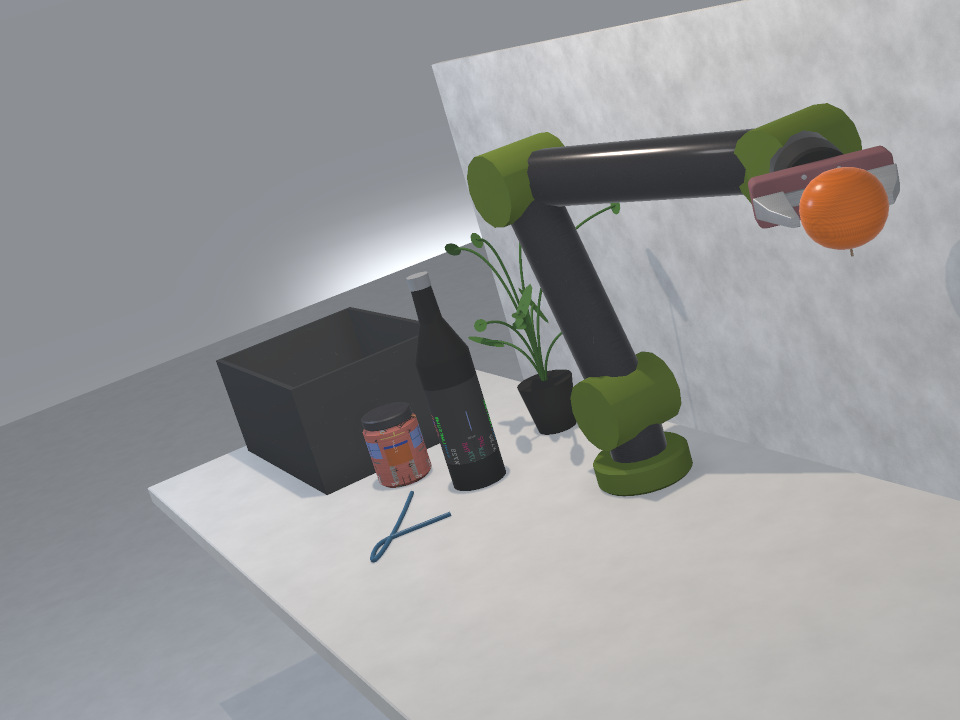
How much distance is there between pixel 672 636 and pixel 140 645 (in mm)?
2243

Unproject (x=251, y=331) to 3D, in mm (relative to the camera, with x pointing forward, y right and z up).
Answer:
(6463, -1144, 143)

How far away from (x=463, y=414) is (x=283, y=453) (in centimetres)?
43.0

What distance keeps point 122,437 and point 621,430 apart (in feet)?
13.059

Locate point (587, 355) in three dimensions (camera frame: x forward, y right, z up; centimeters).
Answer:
(158.5, 13.2, 0.6)

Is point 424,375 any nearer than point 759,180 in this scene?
No

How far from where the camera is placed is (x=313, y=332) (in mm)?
2269

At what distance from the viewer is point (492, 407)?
2.085 m

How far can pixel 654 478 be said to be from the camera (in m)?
1.577

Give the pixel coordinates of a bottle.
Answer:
[454, 395]

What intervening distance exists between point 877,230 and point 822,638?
14.60 inches

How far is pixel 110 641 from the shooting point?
3271 millimetres

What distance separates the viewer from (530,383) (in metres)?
1.894

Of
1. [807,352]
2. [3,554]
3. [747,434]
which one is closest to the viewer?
[807,352]

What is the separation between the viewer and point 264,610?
3180 mm

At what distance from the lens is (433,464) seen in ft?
6.260

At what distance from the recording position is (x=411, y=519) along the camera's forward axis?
1.727 m
